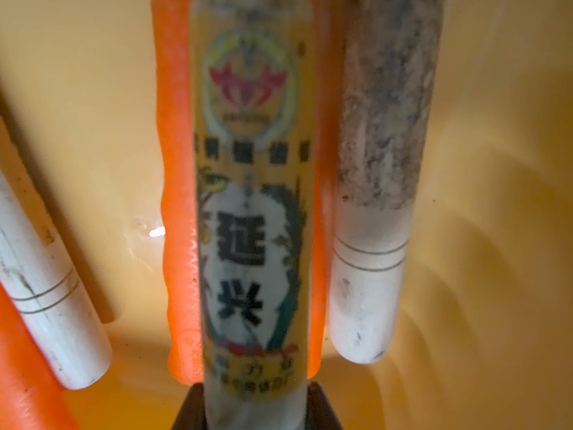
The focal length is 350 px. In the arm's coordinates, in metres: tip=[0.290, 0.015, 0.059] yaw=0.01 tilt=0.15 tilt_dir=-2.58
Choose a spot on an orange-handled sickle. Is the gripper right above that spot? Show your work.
Orange-handled sickle: at (21, 393)
Spot straight below the gripper: (270, 274)
Offset right in the image ≈ -0.092 m
Offset up in the image ≈ -0.036 m
Image right, in the arm's axes = (cos(yaw), sin(yaw)) = (cos(0.01), sin(0.01)) = (1.000, 0.010)
Image up, in the arm's axes = (-sin(yaw), cos(yaw)) = (-0.010, 1.000)
Move = offset right × image right + offset up × image up = -0.092 × (1.000, 0.010) + (-0.036) × (-0.010, 1.000) = (-0.092, -0.037) m
New position = tip + move = (0.290, 0.015) + (-0.092, -0.037) = (0.198, -0.022) m
Length of the move = √((-0.092)² + (-0.037)²) = 0.099 m
Lined up (within 0.02 m)? 0.099 ≥ 0.02, so no
